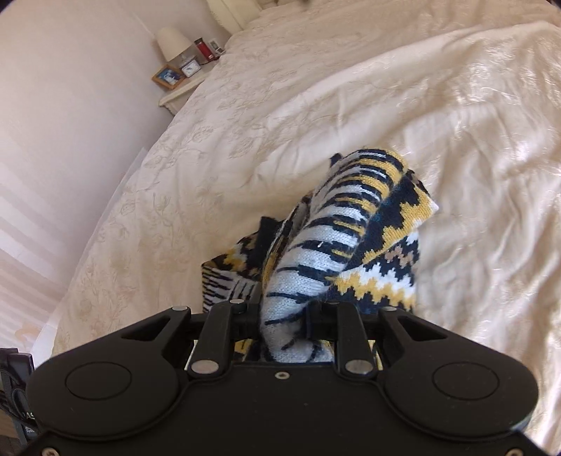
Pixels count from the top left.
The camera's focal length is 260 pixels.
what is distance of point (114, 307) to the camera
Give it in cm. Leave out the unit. 40.1
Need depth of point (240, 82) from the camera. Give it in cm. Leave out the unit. 68.3
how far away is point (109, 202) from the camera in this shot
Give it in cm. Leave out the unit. 113.7
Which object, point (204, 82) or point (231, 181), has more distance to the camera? point (204, 82)
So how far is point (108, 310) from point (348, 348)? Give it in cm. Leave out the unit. 50.7
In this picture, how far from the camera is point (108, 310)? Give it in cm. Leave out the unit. 40.5
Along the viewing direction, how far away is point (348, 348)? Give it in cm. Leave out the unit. 6.5
